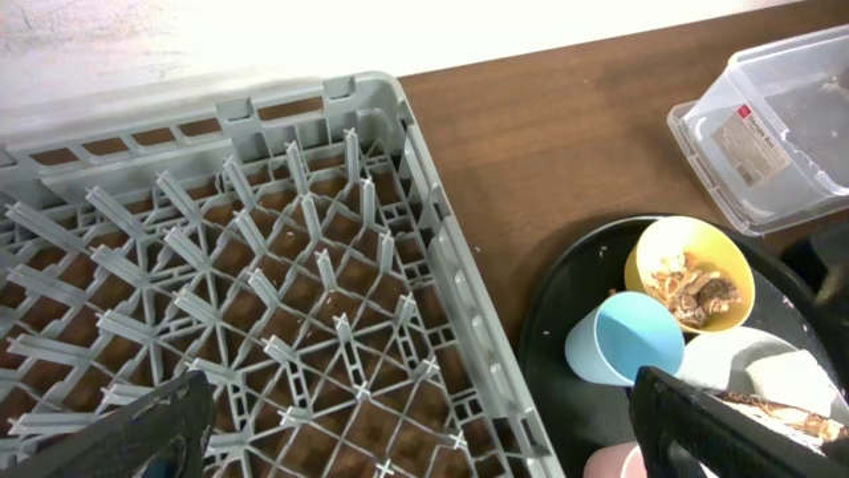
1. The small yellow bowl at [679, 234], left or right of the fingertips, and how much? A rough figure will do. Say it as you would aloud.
twenty-seven centimetres to the right
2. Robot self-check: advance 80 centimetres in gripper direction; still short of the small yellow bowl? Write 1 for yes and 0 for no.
0
